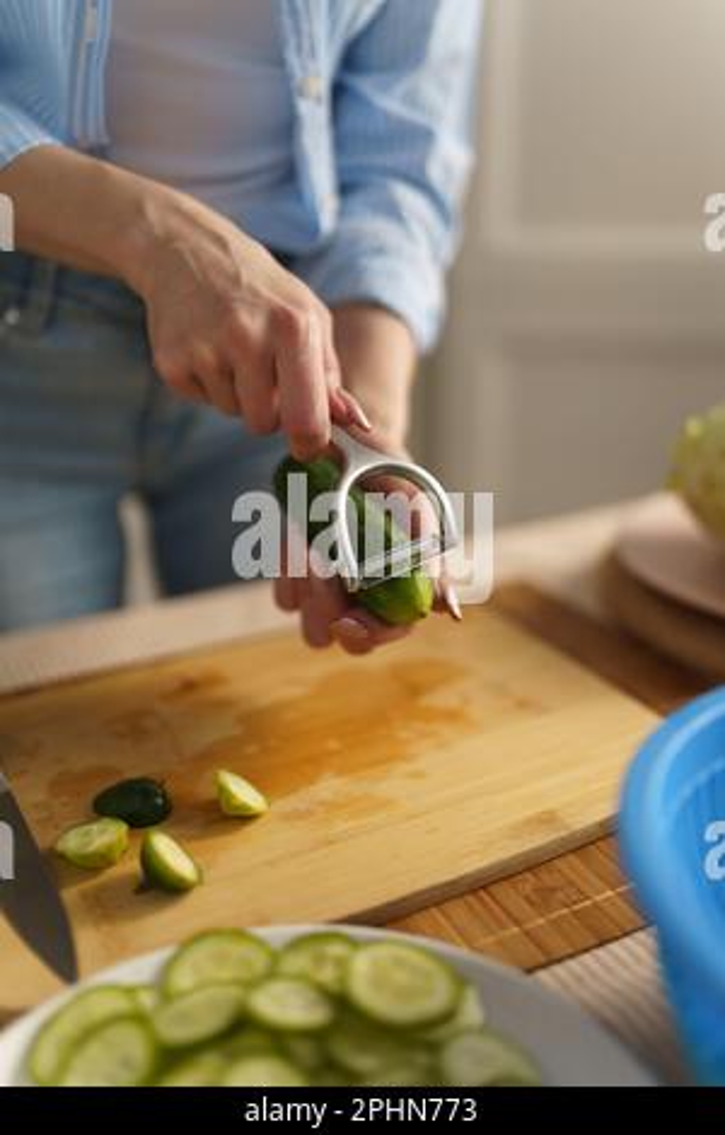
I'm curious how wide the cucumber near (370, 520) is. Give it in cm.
4.1 cm
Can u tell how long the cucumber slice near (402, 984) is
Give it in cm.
4.2 cm
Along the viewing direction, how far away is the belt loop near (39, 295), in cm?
111.3 cm
